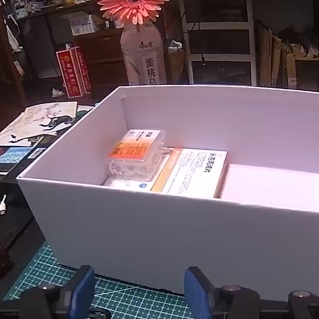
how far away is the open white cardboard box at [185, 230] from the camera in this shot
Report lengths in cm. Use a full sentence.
The open white cardboard box at [185, 230] is at a depth of 21.8 cm.

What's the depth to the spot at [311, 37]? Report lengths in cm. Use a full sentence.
The spot at [311, 37] lies at roughly 175.0 cm from the camera.

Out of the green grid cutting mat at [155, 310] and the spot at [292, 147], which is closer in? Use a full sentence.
When the green grid cutting mat at [155, 310] and the spot at [292, 147] are compared by distance to the camera, the closer is the green grid cutting mat at [155, 310].

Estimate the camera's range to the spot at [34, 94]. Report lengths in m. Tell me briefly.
The spot at [34, 94] is at a depth of 2.459 m.

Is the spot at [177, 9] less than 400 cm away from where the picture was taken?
Yes.

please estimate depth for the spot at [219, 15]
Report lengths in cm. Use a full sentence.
In this image, the depth of the spot at [219, 15] is roughly 184.7 cm.

